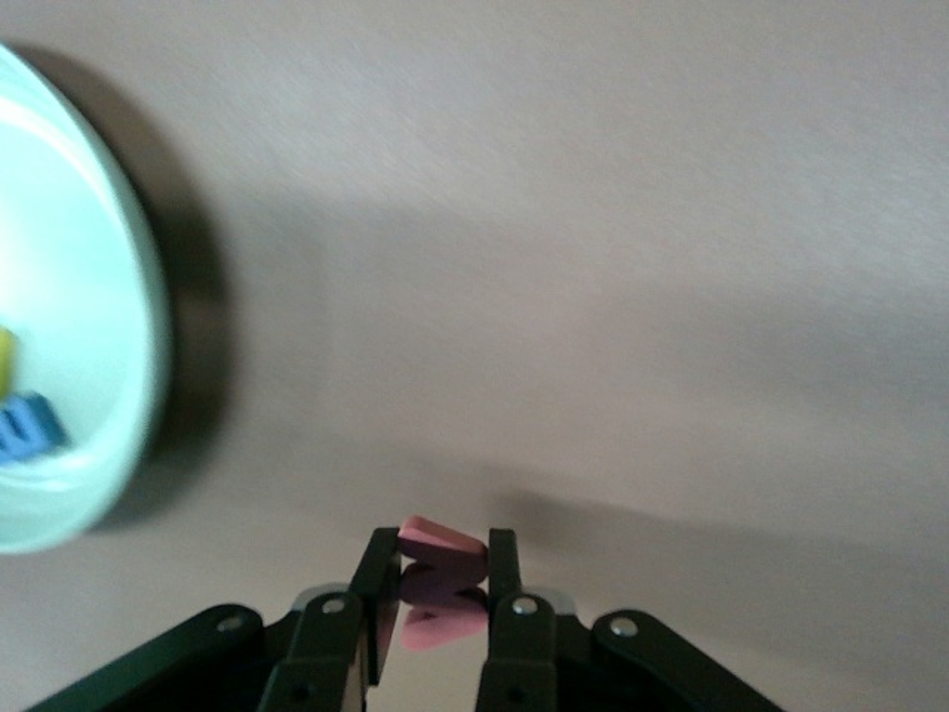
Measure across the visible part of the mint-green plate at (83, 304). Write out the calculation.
Actual size ≈ 14.3 cm
Edges: (85, 122), (85, 528)
Apparent size = 528 − 122 = 406 px
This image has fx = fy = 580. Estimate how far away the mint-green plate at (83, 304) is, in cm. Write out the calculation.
Distance from the camera = focal length × actual size / apparent size = 580 × 14.3 / 406 = 20.4 cm
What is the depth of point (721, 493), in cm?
18.0
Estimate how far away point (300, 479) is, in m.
0.217
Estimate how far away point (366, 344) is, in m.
0.198
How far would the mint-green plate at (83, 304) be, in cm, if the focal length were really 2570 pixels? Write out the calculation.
Distance from the camera = focal length × actual size / apparent size = 2570 × 14.3 / 406 = 90.5 cm
